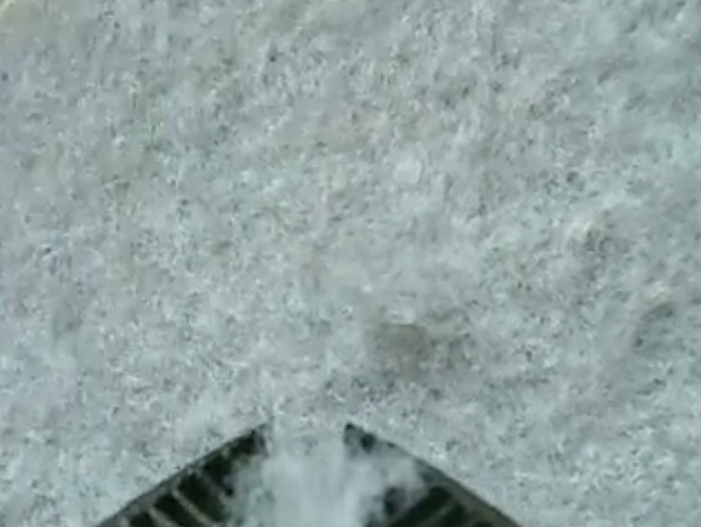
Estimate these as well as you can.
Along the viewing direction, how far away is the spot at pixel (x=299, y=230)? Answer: 0.217 m.
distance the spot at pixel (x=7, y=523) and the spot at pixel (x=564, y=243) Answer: 0.145 m.
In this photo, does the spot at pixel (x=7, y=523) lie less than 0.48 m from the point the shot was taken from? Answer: Yes.
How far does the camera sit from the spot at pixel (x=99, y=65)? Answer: 0.256 m.
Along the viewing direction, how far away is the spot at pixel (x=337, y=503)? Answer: 0.121 m.
